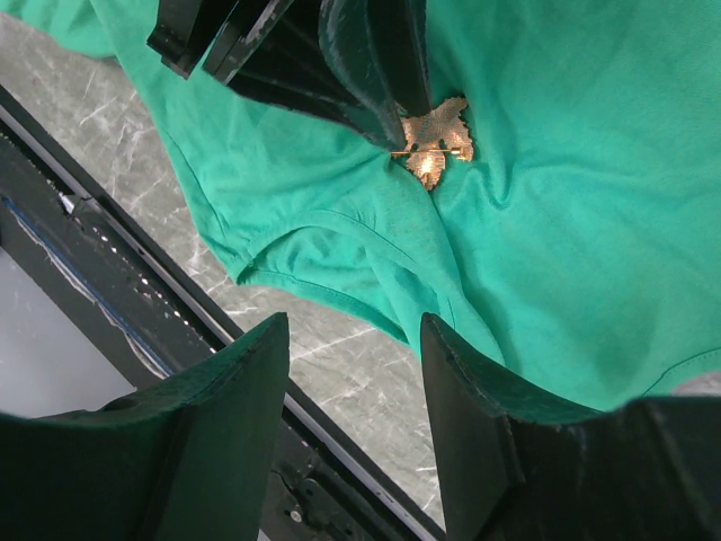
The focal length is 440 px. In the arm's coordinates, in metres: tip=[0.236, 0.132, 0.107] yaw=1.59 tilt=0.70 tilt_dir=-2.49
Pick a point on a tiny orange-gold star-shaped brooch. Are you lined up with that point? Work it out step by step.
Tiny orange-gold star-shaped brooch: pixel (439, 134)
Where the gripper would land if lowered straight down: (430, 261)
Error right in the image ~ -0.003 m
Error up in the image ~ 0.058 m
Image right, in the arm's axes = (cos(yaw), sin(yaw)) = (cos(1.59), sin(1.59)) = (-0.019, 1.000)
Image up, in the arm's axes = (-sin(yaw), cos(yaw)) = (-1.000, -0.019)
Move = error right * image right + error up * image up = -0.003 * (-0.019, 1.000) + 0.058 * (-1.000, -0.019) = (-0.058, -0.004) m
Target = tip + move = (0.236, 0.132) + (-0.058, -0.004) = (0.178, 0.128) m
Distance to move = sqrt((-0.058)**2 + (-0.004)**2) = 0.058 m
Lined up (within 0.02 m)? 0.058 >= 0.02, so no
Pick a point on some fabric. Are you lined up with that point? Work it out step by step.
Fabric: pixel (564, 248)
Where the gripper would land if lowered straight down: (430, 261)
Error right in the image ~ 0.057 m
Error up in the image ~ 0.011 m
Image right, in the arm's axes = (cos(yaw), sin(yaw)) = (cos(1.59), sin(1.59)) = (-0.019, 1.000)
Image up, in the arm's axes = (-sin(yaw), cos(yaw)) = (-1.000, -0.019)
Move = error right * image right + error up * image up = 0.057 * (-0.019, 1.000) + 0.011 * (-1.000, -0.019) = (-0.012, 0.057) m
Target = tip + move = (0.236, 0.132) + (-0.012, 0.057) = (0.224, 0.189) m
Distance to move = sqrt((-0.012)**2 + 0.057**2) = 0.058 m
Lined up (within 0.02 m)? 0.058 >= 0.02, so no
